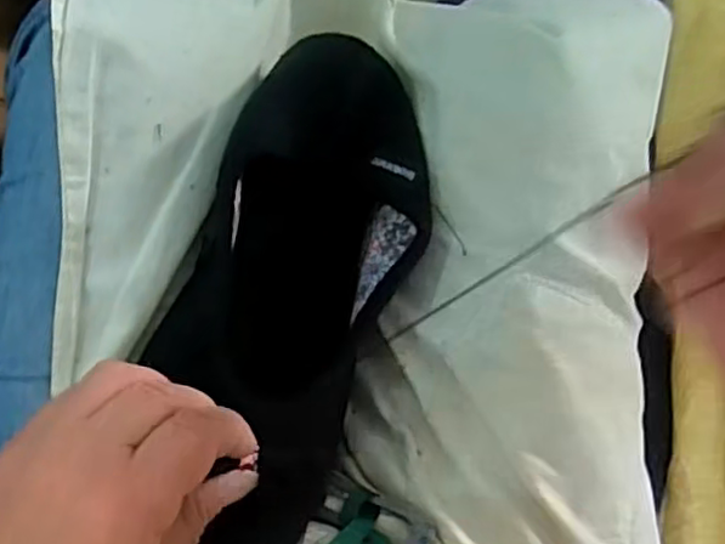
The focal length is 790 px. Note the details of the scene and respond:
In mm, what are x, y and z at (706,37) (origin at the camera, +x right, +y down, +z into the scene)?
(232, -160, 574)

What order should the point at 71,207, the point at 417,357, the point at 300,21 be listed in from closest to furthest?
the point at 71,207, the point at 417,357, the point at 300,21

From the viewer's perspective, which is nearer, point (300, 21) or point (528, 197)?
point (528, 197)

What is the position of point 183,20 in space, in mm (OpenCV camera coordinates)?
(-79, -112, 351)

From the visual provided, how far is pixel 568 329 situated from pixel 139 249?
19.4 centimetres

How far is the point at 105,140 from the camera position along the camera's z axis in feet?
1.096

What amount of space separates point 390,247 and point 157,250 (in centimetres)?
10.5

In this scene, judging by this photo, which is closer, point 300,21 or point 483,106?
point 483,106

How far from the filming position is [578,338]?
36.4 cm

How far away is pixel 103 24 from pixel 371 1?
0.151 meters

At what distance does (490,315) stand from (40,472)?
200 mm

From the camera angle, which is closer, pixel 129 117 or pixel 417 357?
pixel 129 117

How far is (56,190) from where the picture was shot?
0.335 metres

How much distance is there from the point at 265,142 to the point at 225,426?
125mm

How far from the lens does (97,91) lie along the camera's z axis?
12.96 inches

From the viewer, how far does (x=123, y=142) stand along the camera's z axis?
1.103 feet

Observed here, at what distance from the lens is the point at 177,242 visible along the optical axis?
1.142 ft

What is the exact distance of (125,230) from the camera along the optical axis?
0.341m

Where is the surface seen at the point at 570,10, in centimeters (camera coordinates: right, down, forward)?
(9.2, -11.7, 37.3)

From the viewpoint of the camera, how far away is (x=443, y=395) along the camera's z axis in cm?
37.0

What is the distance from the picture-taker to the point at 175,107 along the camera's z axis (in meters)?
0.343

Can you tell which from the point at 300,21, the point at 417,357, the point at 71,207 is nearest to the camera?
the point at 71,207

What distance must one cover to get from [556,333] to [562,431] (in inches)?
1.82
